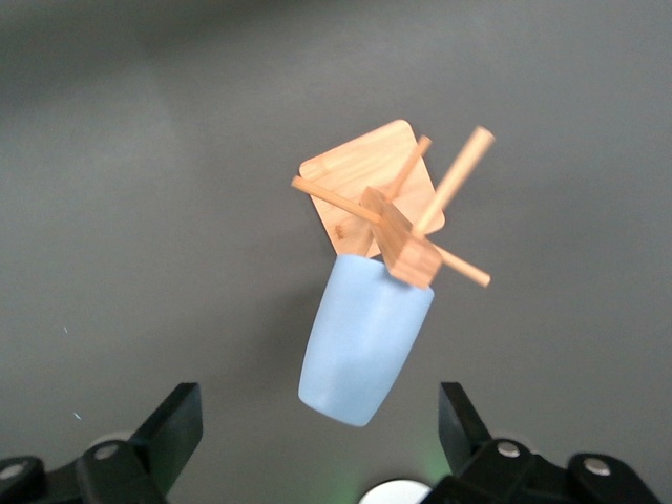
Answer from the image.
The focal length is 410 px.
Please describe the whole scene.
A light blue cup lies on a plain grey surface, with several light wooden pieces at its open end, including a flat board, a block and some rods. Black gripper parts show in the two lower corners, and a white round shape is partly visible at the bottom edge.
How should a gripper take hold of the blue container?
Gently, by its sides.
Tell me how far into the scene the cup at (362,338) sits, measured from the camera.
about 26.6 cm
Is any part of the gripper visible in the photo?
Yes, its black parts show at the bottom edge.
